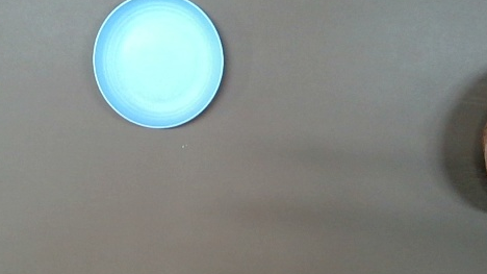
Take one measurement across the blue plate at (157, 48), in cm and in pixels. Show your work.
Actual span ≈ 19.9 cm
Edge pixels: (94, 60), (223, 60)
Span in the image = 223 - 94 = 129 px
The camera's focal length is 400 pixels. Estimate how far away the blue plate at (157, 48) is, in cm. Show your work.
Depth = focal length · actual span / span in the image = 400 · 19.9 / 129 = 61.7 cm
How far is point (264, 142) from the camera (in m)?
0.65
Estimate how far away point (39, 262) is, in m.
0.73
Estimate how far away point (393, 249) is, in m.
0.68
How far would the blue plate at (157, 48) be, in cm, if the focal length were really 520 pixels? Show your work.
Depth = focal length · actual span / span in the image = 520 · 19.9 / 129 = 80.2 cm
